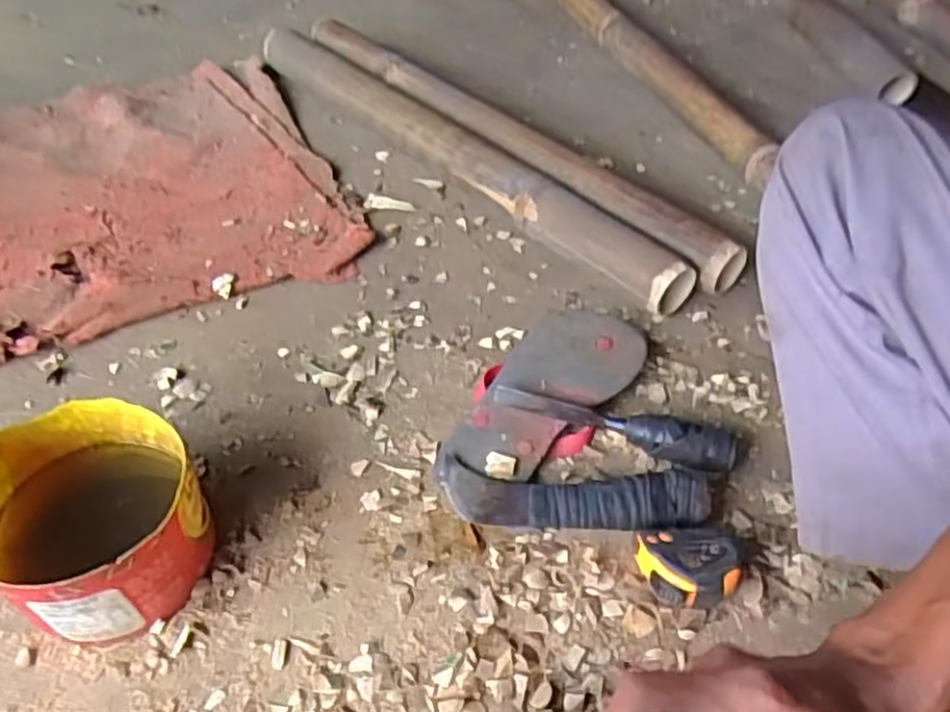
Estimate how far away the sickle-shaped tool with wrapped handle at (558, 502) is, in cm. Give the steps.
Edge pixels: (438, 481), (711, 509)
Actual span ≈ 21.9 cm
Span in the image = √((711 − 438)² + (509 − 481)²) = 274 px
Focal length ≈ 760 px
Depth = focal length × actual span ÷ span in the image = 760 × 21.9 ÷ 274 = 60.7 cm
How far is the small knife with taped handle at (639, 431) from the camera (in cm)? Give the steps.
Edge pixels: (494, 401), (742, 452)
Actual span ≈ 21.4 cm
Span in the image = √((742 − 494)² + (452 − 401)²) = 253 px
Depth = focal length × actual span ÷ span in the image = 760 × 21.4 ÷ 253 = 64.3 cm
